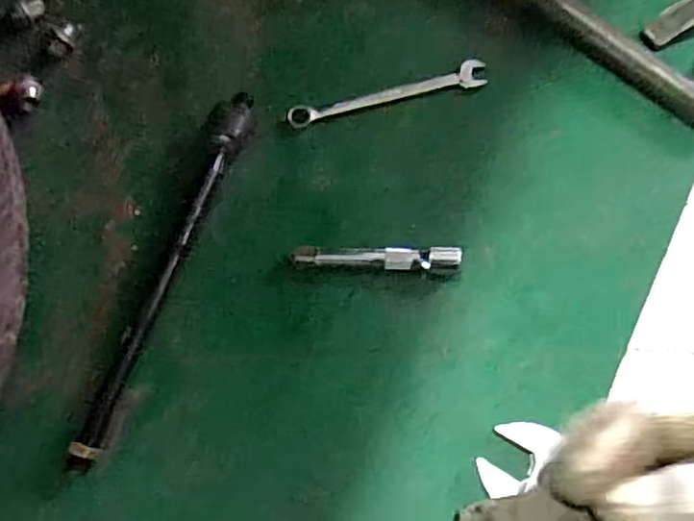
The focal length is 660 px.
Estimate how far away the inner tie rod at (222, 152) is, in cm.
48.5
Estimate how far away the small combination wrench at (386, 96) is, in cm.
53.7
